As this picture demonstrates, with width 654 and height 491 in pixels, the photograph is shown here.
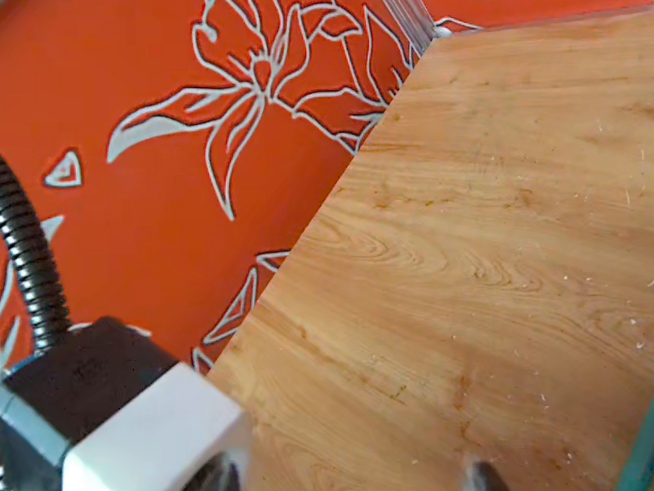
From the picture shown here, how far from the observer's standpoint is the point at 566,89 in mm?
562

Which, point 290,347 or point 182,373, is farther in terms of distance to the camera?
point 290,347

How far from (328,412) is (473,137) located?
0.319 m

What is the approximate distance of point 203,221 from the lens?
0.695 m

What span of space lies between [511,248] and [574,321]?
0.095 meters

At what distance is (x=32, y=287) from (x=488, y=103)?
58.0 cm

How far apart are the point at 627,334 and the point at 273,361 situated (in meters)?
0.359

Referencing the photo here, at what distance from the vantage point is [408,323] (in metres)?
0.523

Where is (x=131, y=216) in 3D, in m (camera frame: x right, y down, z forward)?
(-0.222, -0.036, 0.643)

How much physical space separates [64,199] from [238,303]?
0.248m

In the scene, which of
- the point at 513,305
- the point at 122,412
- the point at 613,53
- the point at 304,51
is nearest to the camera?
the point at 122,412

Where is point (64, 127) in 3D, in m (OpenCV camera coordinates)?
(-0.276, -0.121, 0.587)

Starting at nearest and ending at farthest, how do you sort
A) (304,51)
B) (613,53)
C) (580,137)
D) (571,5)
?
(580,137), (613,53), (571,5), (304,51)

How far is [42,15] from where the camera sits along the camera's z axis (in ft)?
1.816

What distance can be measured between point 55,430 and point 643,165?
479 mm

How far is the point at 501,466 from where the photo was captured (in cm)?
39.6

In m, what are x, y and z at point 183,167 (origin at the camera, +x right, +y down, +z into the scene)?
(-0.172, -0.092, 0.667)

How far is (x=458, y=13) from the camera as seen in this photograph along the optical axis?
76.3 cm

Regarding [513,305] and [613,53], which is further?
[613,53]

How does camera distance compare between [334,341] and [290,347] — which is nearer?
[334,341]

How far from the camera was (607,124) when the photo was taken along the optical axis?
19.62 inches

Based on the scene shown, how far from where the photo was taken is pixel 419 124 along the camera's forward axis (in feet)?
2.279

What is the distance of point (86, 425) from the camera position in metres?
0.112
